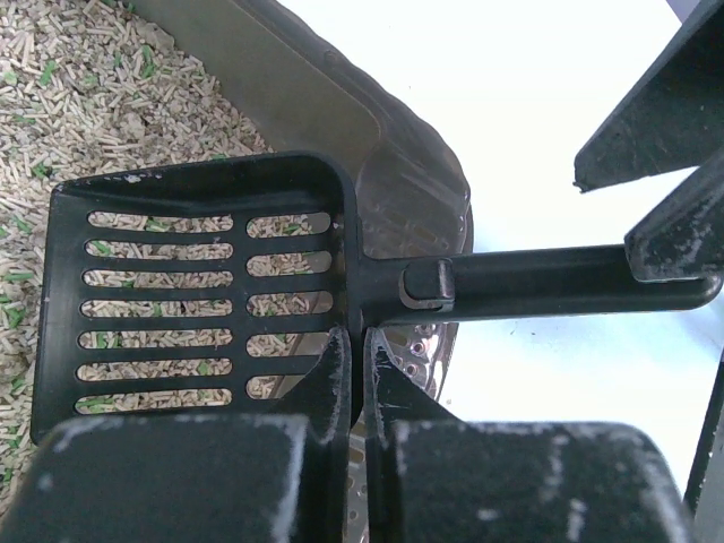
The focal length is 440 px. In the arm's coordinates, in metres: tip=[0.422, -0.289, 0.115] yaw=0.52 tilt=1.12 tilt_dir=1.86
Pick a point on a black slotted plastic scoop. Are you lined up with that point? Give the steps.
Black slotted plastic scoop: pixel (579, 279)
Spot straight below the gripper: (359, 332)
Offset right in the image ≈ 0.052 m
Offset up in the image ≈ 0.014 m
Image right, in the arm's axes = (cos(yaw), sin(yaw)) = (cos(0.52), sin(0.52)) = (0.868, 0.497)
Image up, in the arm's axes = (-sin(yaw), cos(yaw)) = (-0.497, 0.868)
Move = offset right × image right + offset up × image up = 0.052 × (0.868, 0.497) + 0.014 × (-0.497, 0.868) = (0.038, 0.038) m
Target = tip + move = (0.422, -0.289) + (0.038, 0.038) = (0.460, -0.251) m
Length of the move = √(0.038² + 0.038²) = 0.054 m
Lined up (within 0.02 m)? 0.054 ≥ 0.02, so no
